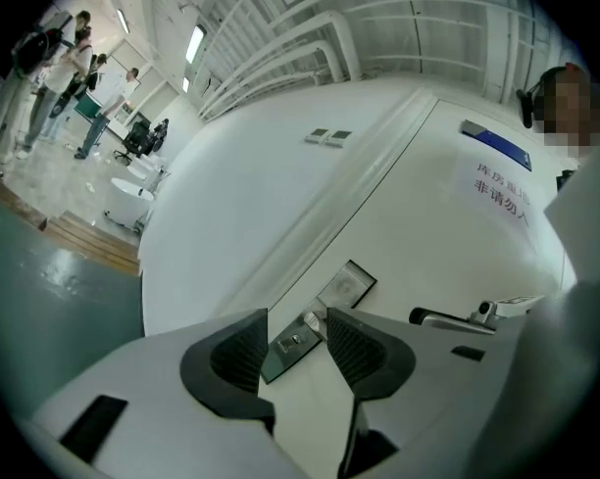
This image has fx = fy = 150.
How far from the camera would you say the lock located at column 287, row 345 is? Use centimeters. The range from the camera to the lock located at column 287, row 345 is 27.3 centimeters.
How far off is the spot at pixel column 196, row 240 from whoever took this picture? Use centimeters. The distance from the camera to the spot at pixel column 196, row 240 is 60.6 centimeters.
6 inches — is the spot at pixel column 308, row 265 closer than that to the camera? no
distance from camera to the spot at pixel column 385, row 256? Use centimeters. The spot at pixel column 385, row 256 sits 27.4 centimeters from the camera.
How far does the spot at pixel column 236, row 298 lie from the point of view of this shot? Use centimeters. The camera is separated from the spot at pixel column 236, row 298 by 35.4 centimeters.
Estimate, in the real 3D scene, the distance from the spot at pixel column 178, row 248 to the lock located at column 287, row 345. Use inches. Between the spot at pixel column 178, row 248 and the lock located at column 287, row 345, the distance is 30.4 inches.
